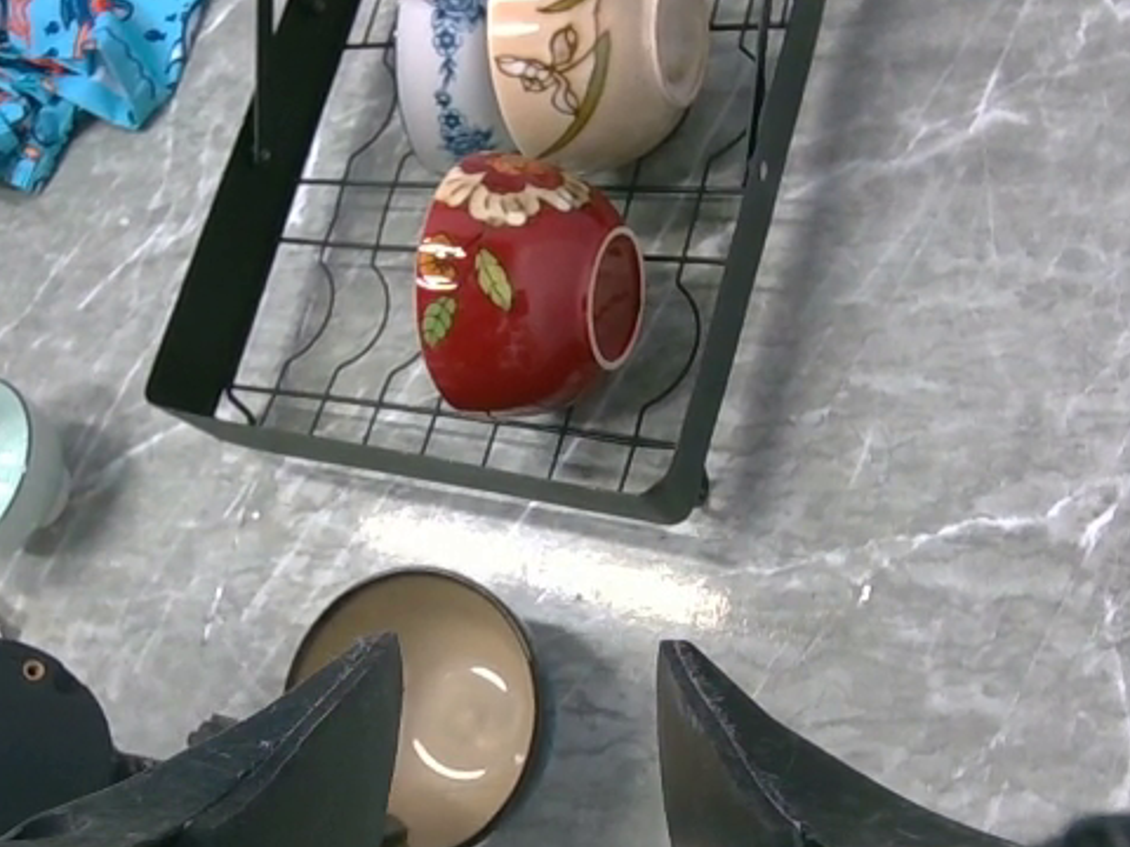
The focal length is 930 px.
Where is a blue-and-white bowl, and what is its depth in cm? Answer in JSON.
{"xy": [448, 102], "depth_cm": 42.0}
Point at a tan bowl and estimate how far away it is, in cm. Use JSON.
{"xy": [599, 64], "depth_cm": 38.4}
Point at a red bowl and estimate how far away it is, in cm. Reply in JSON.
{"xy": [530, 264], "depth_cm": 35.7}
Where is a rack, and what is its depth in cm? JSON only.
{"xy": [290, 347], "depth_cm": 54.1}
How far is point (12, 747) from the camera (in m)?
0.20
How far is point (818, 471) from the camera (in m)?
0.41
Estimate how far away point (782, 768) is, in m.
0.09
